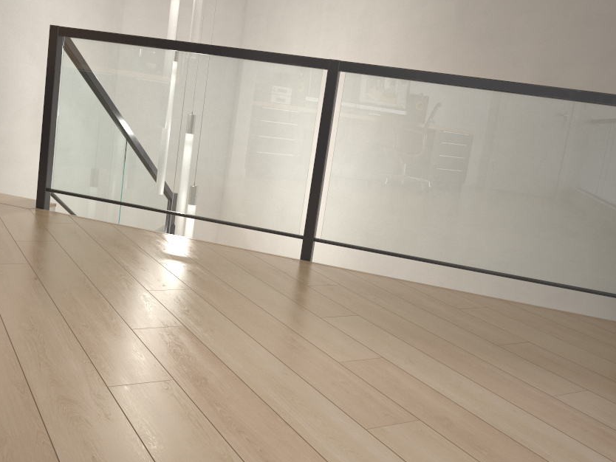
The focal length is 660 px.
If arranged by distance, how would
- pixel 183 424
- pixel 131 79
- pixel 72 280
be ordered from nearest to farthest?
pixel 183 424 < pixel 72 280 < pixel 131 79

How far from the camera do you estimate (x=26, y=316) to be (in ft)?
6.65

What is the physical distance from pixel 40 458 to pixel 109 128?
2.43 metres

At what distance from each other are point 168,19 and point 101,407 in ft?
17.2

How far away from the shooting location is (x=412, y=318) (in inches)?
103

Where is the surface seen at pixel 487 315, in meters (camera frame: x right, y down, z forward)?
(0.76, 0.36, 2.82)

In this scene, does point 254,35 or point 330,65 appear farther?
point 254,35

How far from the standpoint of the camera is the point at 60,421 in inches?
57.3

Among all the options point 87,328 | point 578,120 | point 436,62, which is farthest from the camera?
point 436,62

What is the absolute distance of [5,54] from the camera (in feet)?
14.6

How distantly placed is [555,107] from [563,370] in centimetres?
127

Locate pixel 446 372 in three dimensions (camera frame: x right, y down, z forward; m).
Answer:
(0.44, 0.45, 2.11)

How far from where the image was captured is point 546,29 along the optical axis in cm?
357

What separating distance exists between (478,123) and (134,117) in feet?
5.75

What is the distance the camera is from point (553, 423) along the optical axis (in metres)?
1.85

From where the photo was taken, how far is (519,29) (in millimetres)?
3711

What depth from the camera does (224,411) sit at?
5.32 feet

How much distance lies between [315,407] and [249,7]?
215 inches

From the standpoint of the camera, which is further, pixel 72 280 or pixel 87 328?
pixel 72 280

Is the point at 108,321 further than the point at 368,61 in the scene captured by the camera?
No

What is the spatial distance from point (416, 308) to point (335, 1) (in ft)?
10.8

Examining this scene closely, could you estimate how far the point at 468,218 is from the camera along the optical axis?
123 inches

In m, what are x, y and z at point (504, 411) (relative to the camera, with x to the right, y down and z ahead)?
(0.55, 0.51, 1.88)
